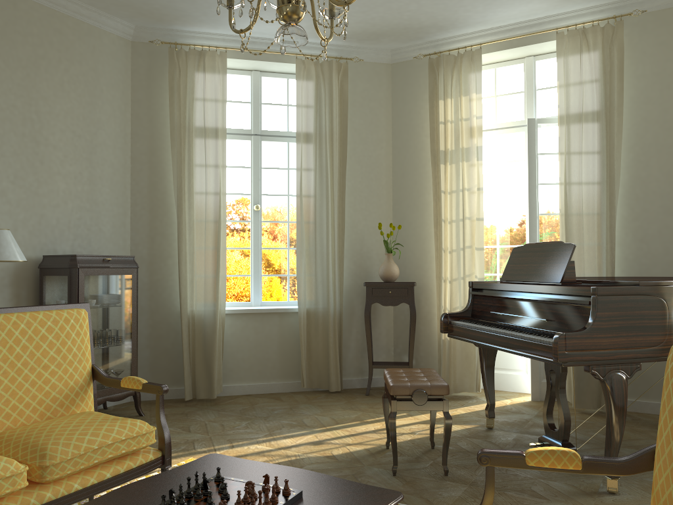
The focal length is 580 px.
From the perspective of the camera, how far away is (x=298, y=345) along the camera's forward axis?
602 cm

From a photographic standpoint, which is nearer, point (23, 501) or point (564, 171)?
point (23, 501)

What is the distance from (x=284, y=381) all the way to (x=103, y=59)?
355cm

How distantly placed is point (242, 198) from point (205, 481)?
4.52m

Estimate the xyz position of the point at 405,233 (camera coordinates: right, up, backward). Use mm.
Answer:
(741, 207, -6230)

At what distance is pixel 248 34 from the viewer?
19.1ft

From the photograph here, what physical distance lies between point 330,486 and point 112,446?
1039 millimetres

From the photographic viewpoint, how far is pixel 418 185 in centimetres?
616

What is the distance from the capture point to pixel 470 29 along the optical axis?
572 centimetres

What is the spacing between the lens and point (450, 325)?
4.50 m

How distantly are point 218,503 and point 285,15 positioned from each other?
175cm

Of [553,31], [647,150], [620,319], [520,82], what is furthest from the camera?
[520,82]

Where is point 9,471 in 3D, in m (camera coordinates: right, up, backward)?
(-1.20, -0.80, -2.13)

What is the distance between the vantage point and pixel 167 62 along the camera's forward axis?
18.9 ft

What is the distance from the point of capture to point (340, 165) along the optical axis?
19.8 feet

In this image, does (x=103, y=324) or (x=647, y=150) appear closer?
(x=103, y=324)

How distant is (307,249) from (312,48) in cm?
209

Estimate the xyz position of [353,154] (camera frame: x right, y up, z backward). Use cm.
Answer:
(18, 104, -622)

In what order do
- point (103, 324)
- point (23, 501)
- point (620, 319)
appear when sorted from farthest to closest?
1. point (103, 324)
2. point (620, 319)
3. point (23, 501)

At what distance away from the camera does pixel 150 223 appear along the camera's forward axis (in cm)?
569

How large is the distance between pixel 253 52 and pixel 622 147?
3667 mm

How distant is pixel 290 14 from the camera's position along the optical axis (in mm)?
2214

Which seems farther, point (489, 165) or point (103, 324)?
point (489, 165)
